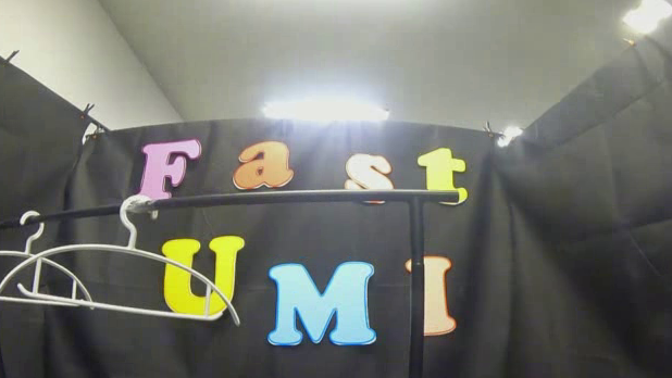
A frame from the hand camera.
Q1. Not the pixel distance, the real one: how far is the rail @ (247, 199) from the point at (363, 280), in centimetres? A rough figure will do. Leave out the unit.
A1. 73

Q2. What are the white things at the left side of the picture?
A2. Clothes hangers

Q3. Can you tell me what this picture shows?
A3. White hangers hang on a black rack in front of dark curtains decorated with colorful letters spelling "Fast UMI", with bright lights overhead.

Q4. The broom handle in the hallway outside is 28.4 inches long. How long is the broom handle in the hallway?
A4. The broom handle is 28.4 inches long.

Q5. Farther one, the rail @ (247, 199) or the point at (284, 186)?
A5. point at (284, 186)

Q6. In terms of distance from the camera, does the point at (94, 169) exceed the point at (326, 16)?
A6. No

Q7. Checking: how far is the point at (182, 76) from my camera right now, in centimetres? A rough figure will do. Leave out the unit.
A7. 256

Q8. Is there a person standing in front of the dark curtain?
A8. No, nobody is there.

